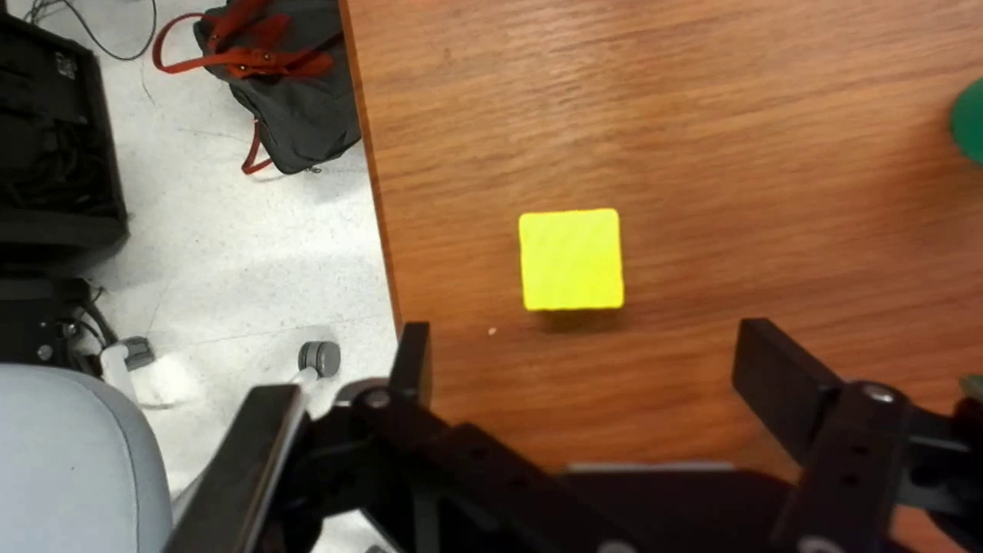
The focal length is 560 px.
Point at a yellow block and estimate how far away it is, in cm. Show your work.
Position in the image: (568, 239)
Endpoints: (520, 263), (620, 258)
Size in the image = sqrt((620 - 520)^2 + (263 - 258)^2) = 100 px
Actual size: about 3.0 cm
Depth = focal length * actual size / size in the image = 560 * 3.0 / 100 = 16.8 cm
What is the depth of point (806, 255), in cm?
19.0
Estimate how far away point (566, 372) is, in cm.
20.6
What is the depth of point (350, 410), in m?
0.110
